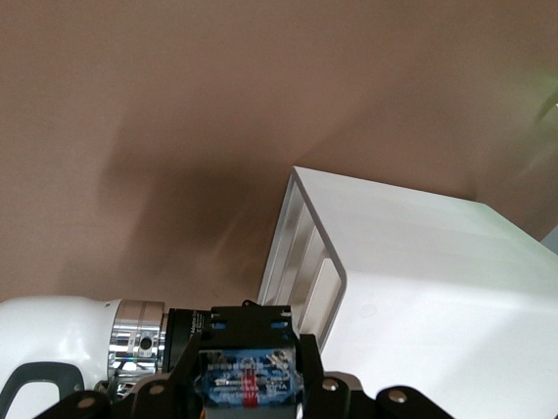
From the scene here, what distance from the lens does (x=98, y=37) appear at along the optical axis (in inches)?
18.07

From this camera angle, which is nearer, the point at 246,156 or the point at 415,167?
the point at 246,156

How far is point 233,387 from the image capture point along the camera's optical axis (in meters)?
0.127

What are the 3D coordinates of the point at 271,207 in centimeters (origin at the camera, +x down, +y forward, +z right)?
(-0.4, 60.5, -1.2)

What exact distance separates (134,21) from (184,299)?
1.444ft

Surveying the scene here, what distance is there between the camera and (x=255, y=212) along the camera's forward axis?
60.6cm

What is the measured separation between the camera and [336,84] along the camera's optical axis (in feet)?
1.735

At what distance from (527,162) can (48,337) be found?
2.351 ft

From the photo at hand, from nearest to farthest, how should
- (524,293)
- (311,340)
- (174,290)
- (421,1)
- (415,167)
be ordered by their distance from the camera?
(311,340) → (524,293) → (421,1) → (415,167) → (174,290)

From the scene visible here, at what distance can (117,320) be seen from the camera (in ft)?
0.924

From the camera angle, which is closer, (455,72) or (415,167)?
(455,72)

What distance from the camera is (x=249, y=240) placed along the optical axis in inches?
24.75

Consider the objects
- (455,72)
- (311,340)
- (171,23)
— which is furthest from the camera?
(455,72)

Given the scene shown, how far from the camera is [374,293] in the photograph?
0.339 metres

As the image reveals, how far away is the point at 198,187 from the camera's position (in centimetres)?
57.0

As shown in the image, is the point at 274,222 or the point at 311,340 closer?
the point at 311,340

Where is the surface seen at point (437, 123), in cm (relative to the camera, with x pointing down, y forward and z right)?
(-13.1, 58.1, 24.2)

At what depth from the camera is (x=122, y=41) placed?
0.465 meters

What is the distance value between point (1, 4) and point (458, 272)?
0.583 metres

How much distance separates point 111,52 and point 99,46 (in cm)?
1.4

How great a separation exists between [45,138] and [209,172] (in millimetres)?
223

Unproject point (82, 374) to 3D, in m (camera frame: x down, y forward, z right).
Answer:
(0.117, 0.264, -0.139)

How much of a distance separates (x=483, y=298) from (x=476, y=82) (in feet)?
1.142
